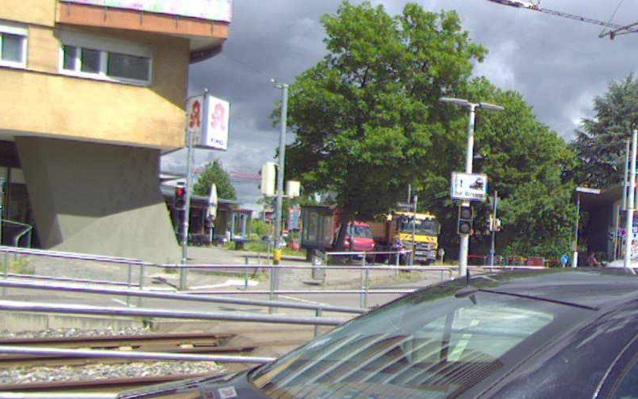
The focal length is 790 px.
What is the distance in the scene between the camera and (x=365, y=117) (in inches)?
1221

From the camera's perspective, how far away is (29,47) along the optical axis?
25.0 meters

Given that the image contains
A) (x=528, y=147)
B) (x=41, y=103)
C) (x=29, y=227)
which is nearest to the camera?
(x=41, y=103)

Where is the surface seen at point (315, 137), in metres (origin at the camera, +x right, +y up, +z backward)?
(-0.03, 2.31, -31.31)

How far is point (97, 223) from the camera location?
1036 inches

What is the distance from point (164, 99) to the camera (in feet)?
85.2

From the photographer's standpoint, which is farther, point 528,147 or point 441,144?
point 528,147

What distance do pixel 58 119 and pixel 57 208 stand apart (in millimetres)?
2768

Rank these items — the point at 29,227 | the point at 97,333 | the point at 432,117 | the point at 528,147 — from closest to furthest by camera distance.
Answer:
the point at 97,333, the point at 29,227, the point at 432,117, the point at 528,147

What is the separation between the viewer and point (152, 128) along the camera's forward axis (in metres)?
25.8

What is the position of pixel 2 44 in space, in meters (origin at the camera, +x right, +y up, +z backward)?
(-8.86, 4.23, -25.14)

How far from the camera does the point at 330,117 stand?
33026mm

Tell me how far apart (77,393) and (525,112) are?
6051 centimetres

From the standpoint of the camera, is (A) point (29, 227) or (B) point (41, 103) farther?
(A) point (29, 227)

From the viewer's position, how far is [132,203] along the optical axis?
87.4ft

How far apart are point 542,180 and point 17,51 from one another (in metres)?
43.5

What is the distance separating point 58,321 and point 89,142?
14.2 meters

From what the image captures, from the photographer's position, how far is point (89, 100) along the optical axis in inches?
998

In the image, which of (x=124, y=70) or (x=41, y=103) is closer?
(x=41, y=103)

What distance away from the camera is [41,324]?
1307cm

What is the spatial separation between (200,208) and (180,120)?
28.2 metres

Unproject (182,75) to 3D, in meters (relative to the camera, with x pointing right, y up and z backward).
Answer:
(-4.08, 3.68, -26.11)

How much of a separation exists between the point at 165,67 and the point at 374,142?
7.81 metres
